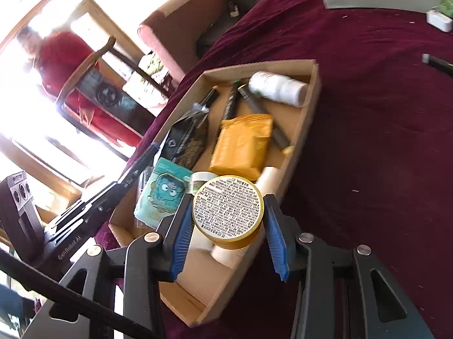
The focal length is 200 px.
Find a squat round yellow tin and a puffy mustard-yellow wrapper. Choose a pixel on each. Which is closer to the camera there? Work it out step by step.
Squat round yellow tin: pixel (227, 212), depth ≈ 10.3 cm
Puffy mustard-yellow wrapper: pixel (242, 144), depth ≈ 20.1 cm
Depths: 10.3 < 20.1
Answer: squat round yellow tin
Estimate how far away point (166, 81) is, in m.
1.474
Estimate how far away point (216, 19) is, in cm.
133.3
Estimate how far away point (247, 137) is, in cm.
20.3
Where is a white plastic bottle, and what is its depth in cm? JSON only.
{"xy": [277, 87], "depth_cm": 22.1}
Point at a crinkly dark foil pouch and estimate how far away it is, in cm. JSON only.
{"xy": [189, 138], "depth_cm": 25.2}
